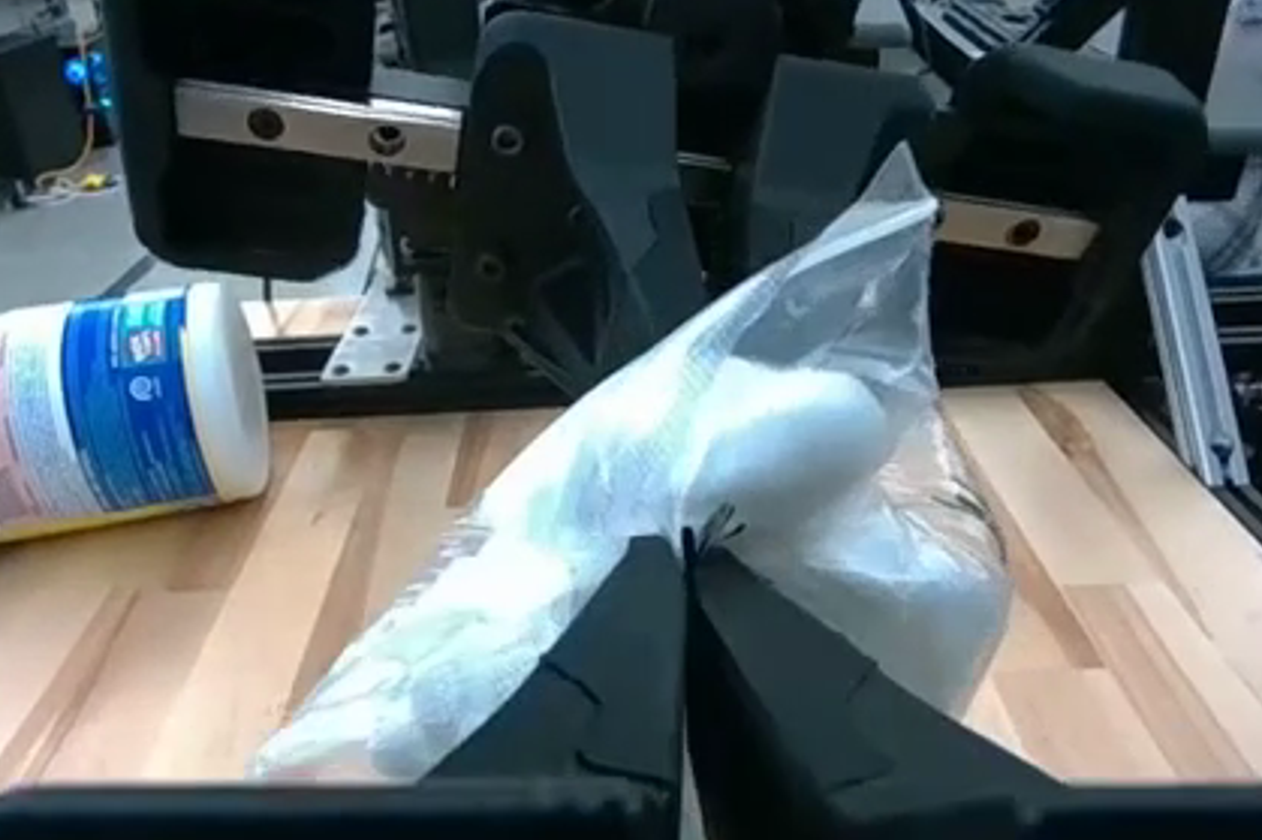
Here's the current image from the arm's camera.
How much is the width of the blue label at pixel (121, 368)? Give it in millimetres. 50
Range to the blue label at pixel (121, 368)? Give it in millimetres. 425
